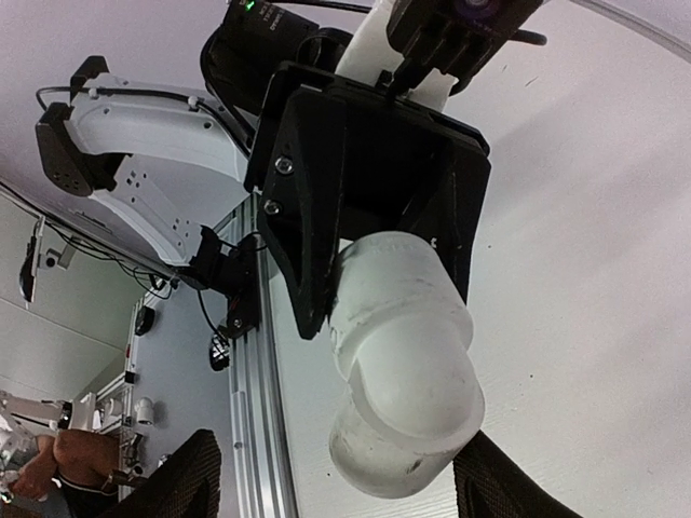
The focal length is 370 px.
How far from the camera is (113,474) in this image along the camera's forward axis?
21.04 inches

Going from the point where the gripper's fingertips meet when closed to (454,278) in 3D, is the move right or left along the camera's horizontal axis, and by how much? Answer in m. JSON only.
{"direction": "right", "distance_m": 0.035}

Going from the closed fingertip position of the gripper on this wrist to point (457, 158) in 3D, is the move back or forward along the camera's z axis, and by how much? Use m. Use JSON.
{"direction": "forward", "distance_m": 0.039}

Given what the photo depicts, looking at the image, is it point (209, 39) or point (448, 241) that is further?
point (209, 39)

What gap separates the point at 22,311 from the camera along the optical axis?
53.84 inches

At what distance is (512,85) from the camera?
17.98 inches

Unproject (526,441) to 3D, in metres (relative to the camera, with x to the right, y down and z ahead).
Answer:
(0.166, 0.160, 0.271)

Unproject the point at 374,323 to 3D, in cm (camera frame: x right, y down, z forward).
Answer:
(0.8, 1.4, 8.3)

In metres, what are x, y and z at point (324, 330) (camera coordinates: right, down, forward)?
(-0.018, 0.094, 0.488)

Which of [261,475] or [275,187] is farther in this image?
[261,475]

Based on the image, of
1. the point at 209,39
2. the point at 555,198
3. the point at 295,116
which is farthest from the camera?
the point at 555,198

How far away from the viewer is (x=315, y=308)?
100mm

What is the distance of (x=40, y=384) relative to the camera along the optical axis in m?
1.761

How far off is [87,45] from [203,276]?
0.430m

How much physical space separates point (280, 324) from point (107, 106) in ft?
1.293

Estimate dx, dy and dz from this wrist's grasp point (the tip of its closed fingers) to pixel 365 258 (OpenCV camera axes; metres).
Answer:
(0.005, -0.052, 0.003)

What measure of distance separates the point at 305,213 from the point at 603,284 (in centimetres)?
31.3

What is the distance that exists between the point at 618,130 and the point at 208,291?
73.8 cm

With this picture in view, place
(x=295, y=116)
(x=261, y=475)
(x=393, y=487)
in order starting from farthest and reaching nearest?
(x=261, y=475)
(x=295, y=116)
(x=393, y=487)

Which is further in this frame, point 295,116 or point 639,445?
point 639,445

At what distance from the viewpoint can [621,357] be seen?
0.811 feet

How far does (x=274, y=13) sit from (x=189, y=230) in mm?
385

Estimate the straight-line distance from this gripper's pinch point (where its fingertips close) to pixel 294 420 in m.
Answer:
0.399

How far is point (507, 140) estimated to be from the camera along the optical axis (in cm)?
42.5

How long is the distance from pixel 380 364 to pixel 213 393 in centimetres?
58.2

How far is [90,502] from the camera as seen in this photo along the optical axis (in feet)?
2.403

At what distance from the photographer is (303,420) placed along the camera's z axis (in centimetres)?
44.4
